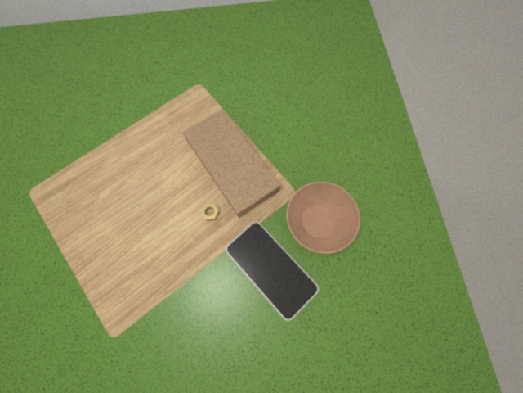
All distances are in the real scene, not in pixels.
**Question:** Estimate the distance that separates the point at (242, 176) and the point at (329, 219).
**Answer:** 6.3 inches

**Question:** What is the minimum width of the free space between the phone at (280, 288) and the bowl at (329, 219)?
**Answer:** 1.2 inches

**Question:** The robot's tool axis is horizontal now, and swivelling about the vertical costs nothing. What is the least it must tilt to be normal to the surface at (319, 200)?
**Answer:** 46 degrees

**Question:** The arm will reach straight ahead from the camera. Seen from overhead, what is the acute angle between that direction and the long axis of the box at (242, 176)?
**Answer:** 34 degrees

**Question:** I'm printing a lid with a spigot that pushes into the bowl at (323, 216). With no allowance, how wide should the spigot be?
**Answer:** 4.2 inches

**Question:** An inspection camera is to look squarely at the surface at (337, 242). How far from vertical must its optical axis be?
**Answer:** 52 degrees

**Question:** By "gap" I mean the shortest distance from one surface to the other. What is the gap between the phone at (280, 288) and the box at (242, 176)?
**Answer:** 0.8 inches

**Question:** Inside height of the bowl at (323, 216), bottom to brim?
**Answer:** 1.3 inches

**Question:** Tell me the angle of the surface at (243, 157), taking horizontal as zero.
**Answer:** 0 degrees

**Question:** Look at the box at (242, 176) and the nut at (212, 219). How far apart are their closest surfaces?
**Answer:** 0.8 inches

